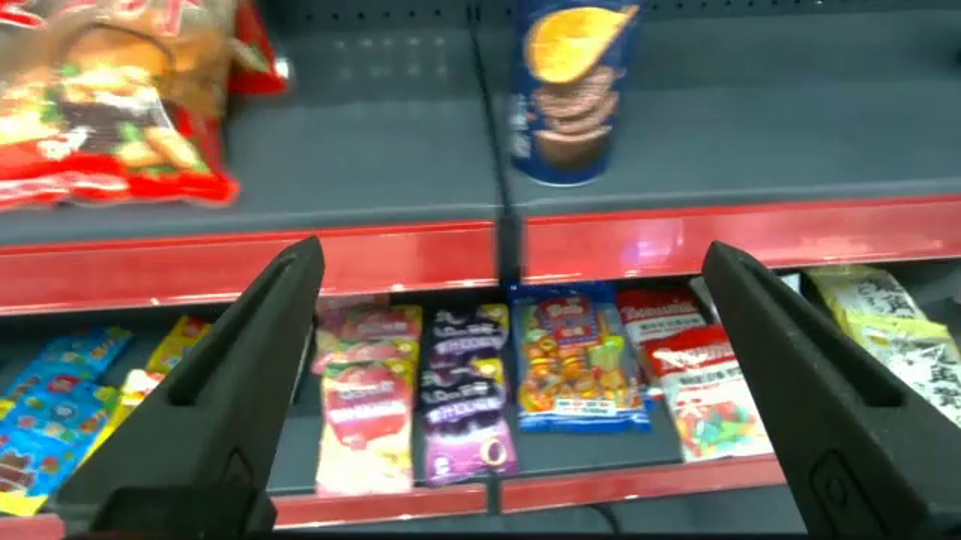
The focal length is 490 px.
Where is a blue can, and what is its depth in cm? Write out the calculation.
Pixel: (568, 90)
Edge pixels: (514, 88), (620, 94)
Apparent span = √((620 − 514)² + (94 − 88)²) = 106 px
Actual span ≈ 5.8 cm
Distance = focal length × actual span ÷ apparent span = 490 × 5.8 ÷ 106 = 26.8 cm
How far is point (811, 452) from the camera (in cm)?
8.8
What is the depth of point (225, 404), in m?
0.079
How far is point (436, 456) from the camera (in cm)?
60.7
